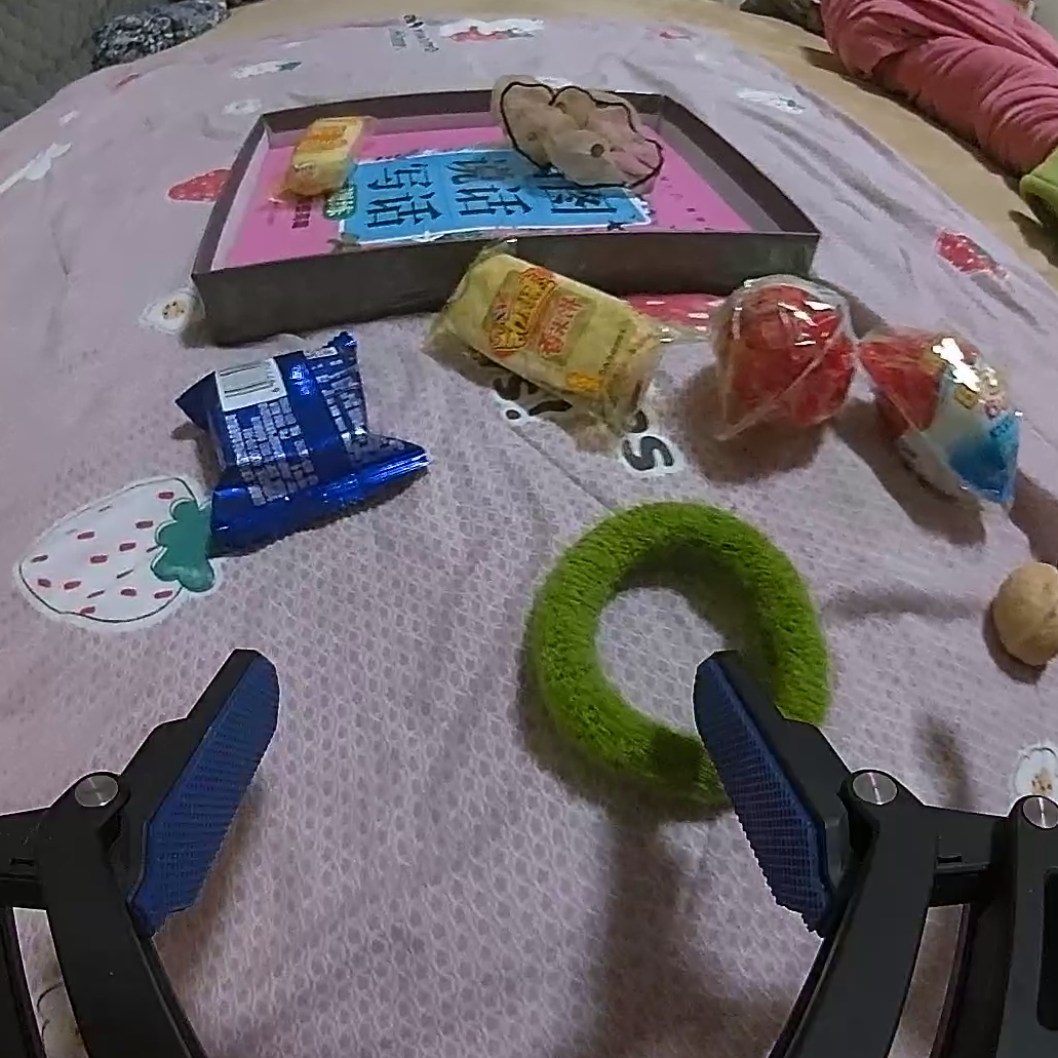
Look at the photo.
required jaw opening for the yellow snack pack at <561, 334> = 0.040 m
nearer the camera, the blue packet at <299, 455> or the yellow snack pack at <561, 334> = the blue packet
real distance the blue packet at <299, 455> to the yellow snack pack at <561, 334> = 0.098 m
